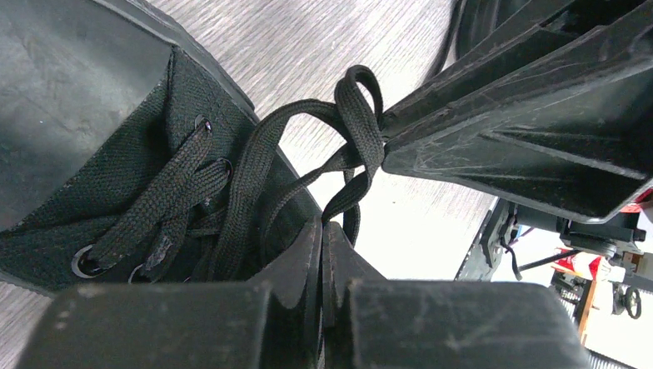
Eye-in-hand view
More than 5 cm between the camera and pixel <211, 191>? Yes.
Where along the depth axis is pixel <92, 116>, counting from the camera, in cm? 8.4 cm.
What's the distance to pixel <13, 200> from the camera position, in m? 0.077 m.
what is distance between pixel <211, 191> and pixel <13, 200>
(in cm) 4.9 cm.
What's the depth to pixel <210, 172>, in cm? 11.4 cm.
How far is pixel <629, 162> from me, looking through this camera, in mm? 109 mm.
